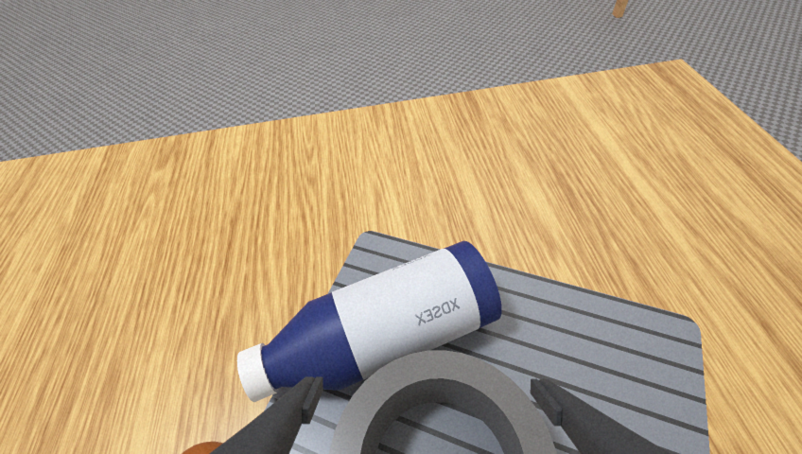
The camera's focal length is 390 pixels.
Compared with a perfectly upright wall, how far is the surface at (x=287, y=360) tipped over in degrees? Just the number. 54
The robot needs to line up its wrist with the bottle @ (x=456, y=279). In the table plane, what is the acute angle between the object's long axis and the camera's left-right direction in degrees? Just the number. 23
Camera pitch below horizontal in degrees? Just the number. 52
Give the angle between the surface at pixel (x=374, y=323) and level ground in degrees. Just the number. 25
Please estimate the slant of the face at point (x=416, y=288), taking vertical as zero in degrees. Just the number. 85
